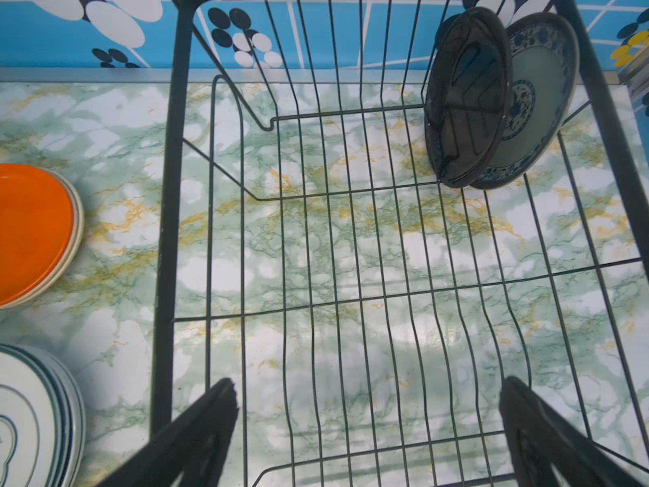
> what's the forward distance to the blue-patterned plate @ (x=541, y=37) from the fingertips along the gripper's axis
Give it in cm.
about 23 cm
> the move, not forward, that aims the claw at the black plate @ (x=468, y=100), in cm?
11 cm right, 8 cm up
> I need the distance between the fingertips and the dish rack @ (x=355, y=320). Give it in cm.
about 21 cm
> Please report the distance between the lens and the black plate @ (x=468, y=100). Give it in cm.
about 28 cm
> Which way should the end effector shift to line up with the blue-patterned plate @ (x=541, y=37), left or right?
right
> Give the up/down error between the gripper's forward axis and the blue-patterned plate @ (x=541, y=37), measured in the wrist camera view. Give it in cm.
13 cm up
